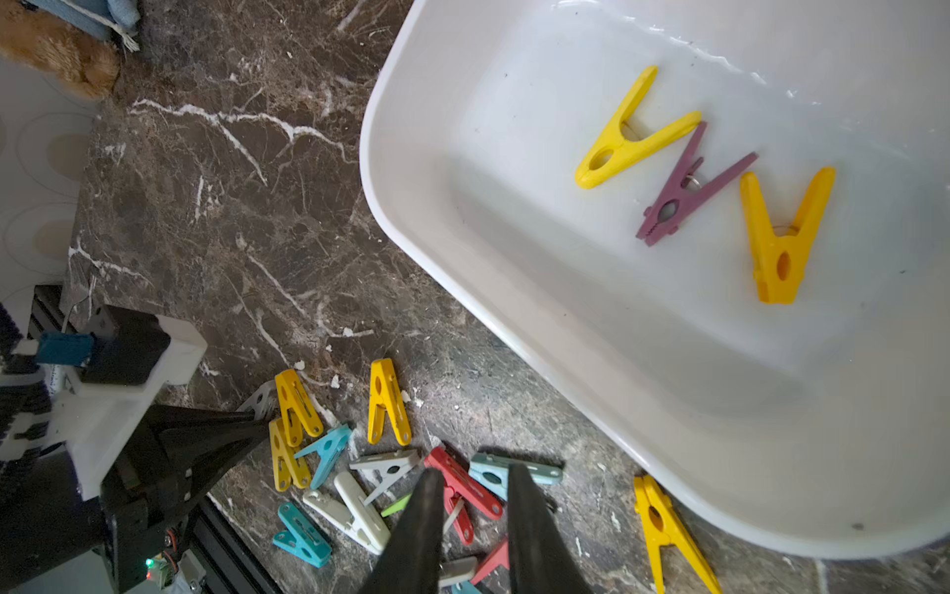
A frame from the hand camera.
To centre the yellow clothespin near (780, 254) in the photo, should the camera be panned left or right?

right

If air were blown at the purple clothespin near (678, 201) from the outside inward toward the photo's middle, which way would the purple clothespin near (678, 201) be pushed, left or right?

left

